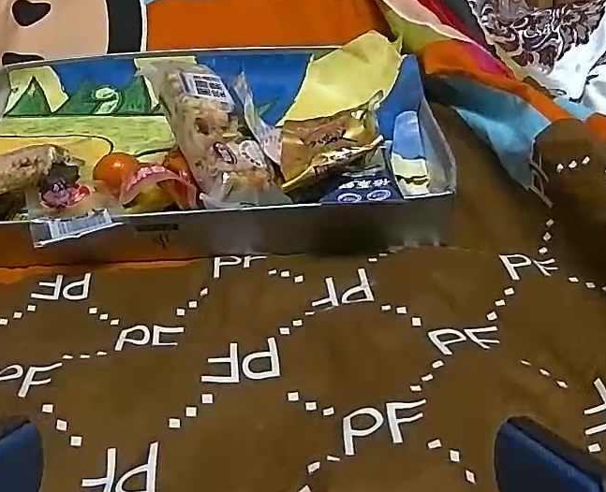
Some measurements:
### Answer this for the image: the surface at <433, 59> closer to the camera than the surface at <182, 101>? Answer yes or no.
No

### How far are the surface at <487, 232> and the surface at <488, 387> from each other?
About 6 inches

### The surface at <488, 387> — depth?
About 10 inches

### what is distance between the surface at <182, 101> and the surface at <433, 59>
About 8 inches

